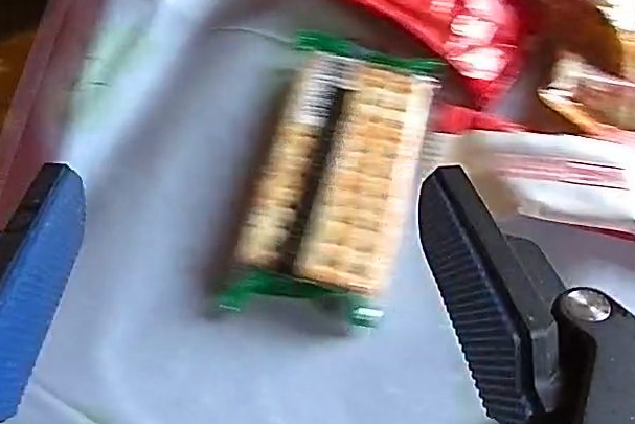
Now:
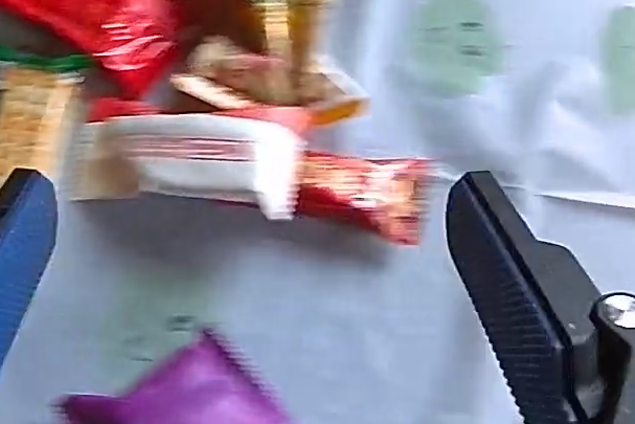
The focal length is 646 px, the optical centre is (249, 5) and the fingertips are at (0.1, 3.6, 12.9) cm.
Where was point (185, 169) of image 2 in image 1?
[566, 194]
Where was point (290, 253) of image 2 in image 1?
[627, 282]
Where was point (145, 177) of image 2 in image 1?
[525, 199]
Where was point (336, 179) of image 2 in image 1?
out of view
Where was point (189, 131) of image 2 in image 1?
[564, 153]
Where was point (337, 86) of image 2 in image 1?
out of view
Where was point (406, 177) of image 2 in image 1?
out of view
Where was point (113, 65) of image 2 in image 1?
[467, 72]
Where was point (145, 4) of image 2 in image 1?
[491, 8]
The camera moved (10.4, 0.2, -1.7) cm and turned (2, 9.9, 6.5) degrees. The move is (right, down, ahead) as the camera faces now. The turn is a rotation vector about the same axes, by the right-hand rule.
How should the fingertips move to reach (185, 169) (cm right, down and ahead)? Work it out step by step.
Match in image 1: (566, 194)
Lens distortion: too large to triangulate
Depth ≈ 22.6 cm
Right of the camera ≈ -2.3 cm
Down from the camera ≈ 5.9 cm
Offset = (right, down, depth) − fingertips = (-2.3, 5.9, 22.6) − (0.1, 3.6, 12.9) = (-2.4, 2.3, 9.7) cm
Would the fingertips close on that exact spot? no
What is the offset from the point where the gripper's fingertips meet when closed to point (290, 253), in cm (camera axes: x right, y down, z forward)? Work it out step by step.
Match in image 1: (627, 282)
Lens distortion: too large to triangulate
Depth ≈ 23.3 cm
Right of the camera ≈ 1.5 cm
Down from the camera ≈ 9.4 cm
Offset = (right, down, depth) − fingertips = (1.5, 9.4, 23.3) − (0.1, 3.6, 12.9) = (1.4, 5.8, 10.4) cm
Would the fingertips close on that exact spot? no
